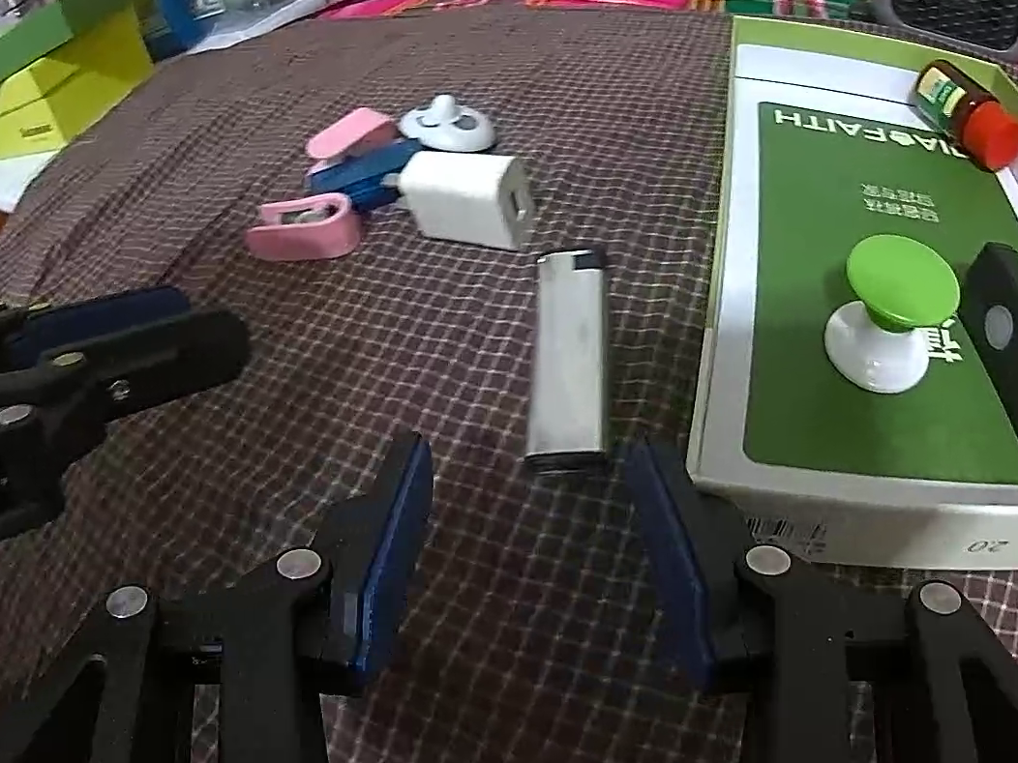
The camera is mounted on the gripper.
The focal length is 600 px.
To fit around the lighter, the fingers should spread 0.021 m.
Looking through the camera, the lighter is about 0.163 m away.
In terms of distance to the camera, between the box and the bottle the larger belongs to the bottle.
